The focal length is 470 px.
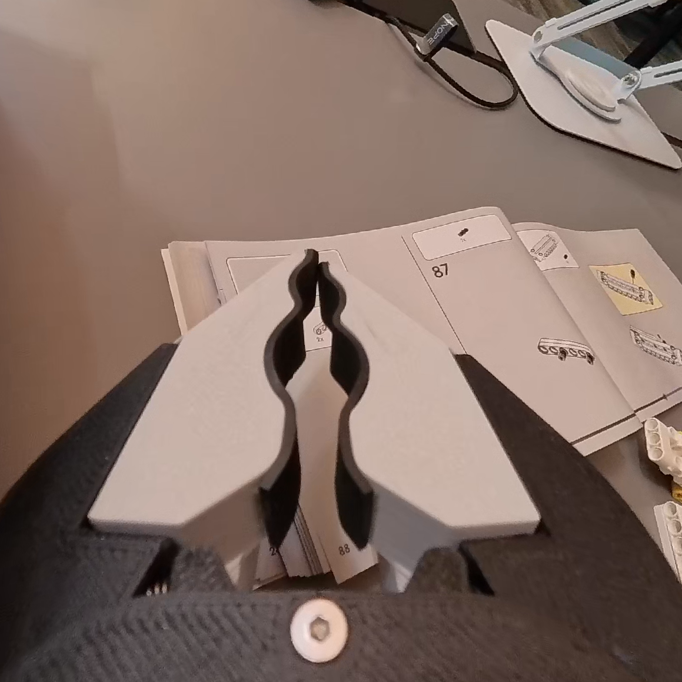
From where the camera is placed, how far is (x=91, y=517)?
66mm

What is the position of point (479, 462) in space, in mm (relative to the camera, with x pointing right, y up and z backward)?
(21, -18, -75)

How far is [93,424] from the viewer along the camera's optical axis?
79mm

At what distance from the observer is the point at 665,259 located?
15.12 inches

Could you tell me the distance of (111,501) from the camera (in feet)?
0.223

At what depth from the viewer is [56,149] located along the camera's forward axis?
0.185 meters

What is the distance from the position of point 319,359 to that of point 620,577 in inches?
5.21

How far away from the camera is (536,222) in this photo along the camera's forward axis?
324 millimetres

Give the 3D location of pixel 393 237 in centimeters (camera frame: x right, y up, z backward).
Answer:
(2.6, 5.2, -22.8)

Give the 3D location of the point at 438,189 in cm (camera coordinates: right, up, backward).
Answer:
(6.1, 9.6, -29.1)

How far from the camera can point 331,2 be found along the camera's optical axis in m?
0.350

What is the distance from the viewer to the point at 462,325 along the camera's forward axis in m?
0.214

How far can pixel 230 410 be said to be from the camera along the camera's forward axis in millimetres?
83
